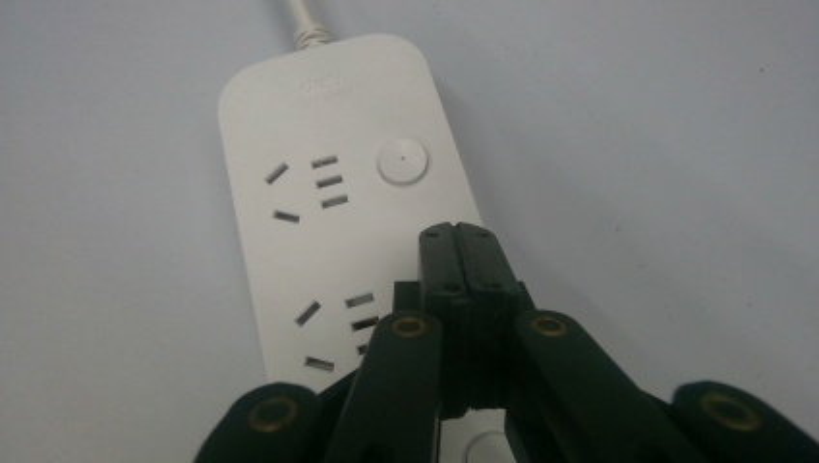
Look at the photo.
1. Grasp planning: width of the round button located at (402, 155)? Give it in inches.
0.5in
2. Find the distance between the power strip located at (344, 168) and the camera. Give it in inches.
4.8in
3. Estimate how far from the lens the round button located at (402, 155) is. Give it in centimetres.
12.1cm
